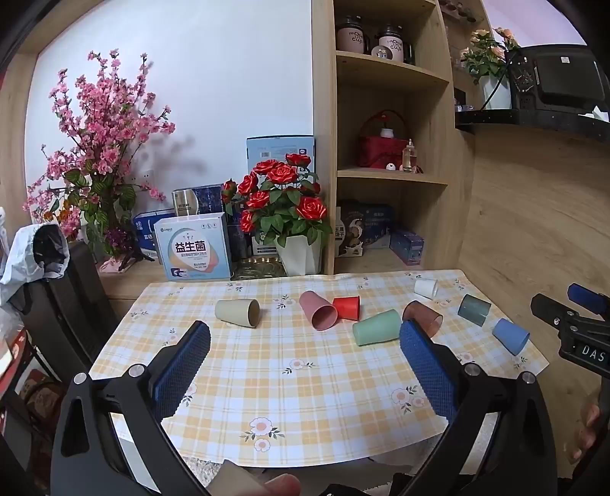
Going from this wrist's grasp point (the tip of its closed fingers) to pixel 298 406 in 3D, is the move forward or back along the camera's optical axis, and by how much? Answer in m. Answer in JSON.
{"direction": "forward", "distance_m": 0.234}

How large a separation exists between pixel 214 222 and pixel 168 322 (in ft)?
1.204

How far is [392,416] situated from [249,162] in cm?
94.1

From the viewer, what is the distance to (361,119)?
2.863ft

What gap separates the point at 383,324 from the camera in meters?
0.488

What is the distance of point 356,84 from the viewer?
0.763 metres

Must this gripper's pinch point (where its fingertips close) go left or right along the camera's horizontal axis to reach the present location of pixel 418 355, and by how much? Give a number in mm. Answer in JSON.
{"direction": "right", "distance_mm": 53}

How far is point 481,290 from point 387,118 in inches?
29.72

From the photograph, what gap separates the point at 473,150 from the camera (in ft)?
2.057

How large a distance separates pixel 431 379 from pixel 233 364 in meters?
0.470

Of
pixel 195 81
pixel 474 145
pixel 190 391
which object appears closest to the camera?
pixel 190 391

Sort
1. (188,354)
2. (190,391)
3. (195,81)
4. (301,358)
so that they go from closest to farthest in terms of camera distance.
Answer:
(188,354), (190,391), (301,358), (195,81)

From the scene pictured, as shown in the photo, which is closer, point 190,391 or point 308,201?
point 190,391

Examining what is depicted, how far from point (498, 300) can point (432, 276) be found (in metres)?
0.277

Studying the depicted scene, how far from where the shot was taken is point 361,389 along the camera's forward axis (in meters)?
0.395

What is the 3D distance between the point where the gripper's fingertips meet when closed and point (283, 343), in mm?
431

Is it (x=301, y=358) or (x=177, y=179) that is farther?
(x=177, y=179)

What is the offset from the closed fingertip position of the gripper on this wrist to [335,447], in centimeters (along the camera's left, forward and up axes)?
(-5.3, 15.4, -28.3)

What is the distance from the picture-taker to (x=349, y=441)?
29.4cm

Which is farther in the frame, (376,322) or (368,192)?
(368,192)

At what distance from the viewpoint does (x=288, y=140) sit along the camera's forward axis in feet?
2.791

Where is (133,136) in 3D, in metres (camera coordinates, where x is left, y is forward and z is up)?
(0.636, 0.622, 0.438)

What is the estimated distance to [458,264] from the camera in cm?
80.9

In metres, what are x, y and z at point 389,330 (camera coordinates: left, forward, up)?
(-0.192, 0.483, -0.174)

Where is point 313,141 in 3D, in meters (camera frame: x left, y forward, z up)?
(-0.040, 0.857, 0.443)

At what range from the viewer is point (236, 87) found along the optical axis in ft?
2.638

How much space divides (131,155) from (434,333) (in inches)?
55.11
